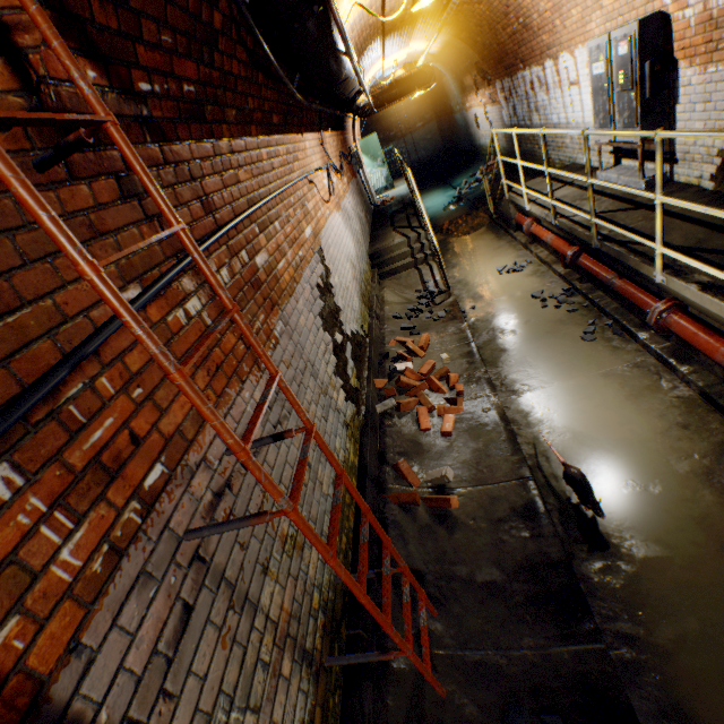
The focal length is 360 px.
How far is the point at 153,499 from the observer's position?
4.25 ft

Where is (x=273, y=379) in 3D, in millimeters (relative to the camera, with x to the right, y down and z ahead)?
(-353, 70, 1440)

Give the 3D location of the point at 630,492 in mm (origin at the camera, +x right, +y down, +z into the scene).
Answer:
(2180, 1060, 2938)

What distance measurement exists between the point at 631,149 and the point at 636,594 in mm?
6152

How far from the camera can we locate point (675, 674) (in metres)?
2.07

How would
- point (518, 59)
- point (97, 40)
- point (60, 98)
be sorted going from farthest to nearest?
point (518, 59), point (97, 40), point (60, 98)

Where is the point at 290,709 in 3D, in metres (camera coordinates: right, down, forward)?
(-0.32, 1.57, 1.63)

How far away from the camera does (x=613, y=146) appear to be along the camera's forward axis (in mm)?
5402

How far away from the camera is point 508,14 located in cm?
711

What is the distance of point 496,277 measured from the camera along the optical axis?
22.9 ft

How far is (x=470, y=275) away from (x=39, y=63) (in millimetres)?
7255

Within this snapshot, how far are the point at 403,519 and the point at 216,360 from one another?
7.04 ft

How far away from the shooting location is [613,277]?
452cm

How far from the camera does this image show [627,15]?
4617 millimetres

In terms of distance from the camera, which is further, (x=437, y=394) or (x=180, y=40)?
(x=437, y=394)

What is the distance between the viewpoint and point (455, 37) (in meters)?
10.1

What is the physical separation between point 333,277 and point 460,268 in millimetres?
4309

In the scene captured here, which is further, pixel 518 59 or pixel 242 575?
pixel 518 59

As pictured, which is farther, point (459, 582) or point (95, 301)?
point (459, 582)

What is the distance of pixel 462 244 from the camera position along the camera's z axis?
920cm

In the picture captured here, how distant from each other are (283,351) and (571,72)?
754cm

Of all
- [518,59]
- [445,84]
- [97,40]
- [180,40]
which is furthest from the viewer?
[445,84]

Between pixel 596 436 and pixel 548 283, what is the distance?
11.1 ft
